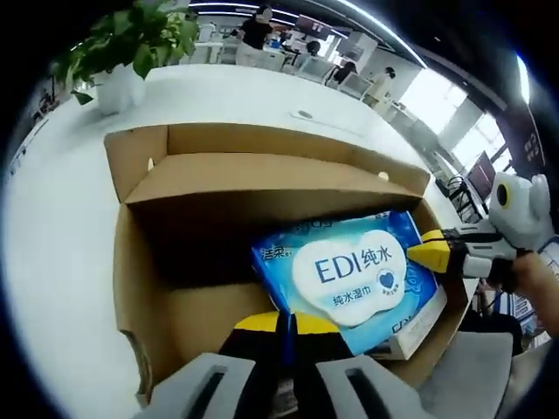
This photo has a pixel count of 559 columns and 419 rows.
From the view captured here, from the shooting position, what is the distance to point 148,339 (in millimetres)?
59

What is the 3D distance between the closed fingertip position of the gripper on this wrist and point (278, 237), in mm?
45

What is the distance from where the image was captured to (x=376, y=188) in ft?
0.503

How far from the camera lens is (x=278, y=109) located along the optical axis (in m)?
0.375

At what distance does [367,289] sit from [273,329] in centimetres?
8.1

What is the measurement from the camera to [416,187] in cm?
20.2

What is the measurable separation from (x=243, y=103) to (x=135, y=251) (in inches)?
16.03

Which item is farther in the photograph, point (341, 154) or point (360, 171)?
point (341, 154)

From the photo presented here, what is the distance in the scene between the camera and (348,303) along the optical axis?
0.383 ft

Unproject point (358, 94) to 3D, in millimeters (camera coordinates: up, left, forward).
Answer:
(2126, -1119, 2212)

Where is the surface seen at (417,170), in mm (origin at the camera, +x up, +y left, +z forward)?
(80, -180, 201)

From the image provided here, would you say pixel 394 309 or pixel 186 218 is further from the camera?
pixel 394 309

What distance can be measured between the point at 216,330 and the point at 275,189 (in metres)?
0.119

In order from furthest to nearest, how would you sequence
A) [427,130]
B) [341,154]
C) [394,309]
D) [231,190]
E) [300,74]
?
[427,130], [300,74], [341,154], [394,309], [231,190]

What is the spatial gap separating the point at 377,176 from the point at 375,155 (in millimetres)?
44

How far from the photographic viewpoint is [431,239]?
0.485ft

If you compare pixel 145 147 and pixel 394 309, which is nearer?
pixel 145 147

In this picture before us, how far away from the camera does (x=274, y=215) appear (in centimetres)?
12.4

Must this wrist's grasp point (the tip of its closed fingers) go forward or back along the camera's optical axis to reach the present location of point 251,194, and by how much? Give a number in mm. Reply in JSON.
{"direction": "back", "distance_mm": 24}

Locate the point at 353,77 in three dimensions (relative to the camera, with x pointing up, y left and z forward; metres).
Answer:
(2.233, -0.961, 1.916)

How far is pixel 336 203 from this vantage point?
0.139 meters

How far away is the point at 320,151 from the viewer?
26.8cm

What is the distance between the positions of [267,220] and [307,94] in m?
0.648

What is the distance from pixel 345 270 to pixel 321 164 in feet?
0.536

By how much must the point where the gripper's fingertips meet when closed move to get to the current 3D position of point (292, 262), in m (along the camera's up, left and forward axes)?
(0.027, -0.005, 0.001)

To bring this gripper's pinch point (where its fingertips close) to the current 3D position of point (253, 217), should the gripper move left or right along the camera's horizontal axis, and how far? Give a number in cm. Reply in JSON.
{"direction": "left", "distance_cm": 2.0}

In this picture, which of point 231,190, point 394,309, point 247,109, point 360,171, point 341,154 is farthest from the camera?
point 247,109
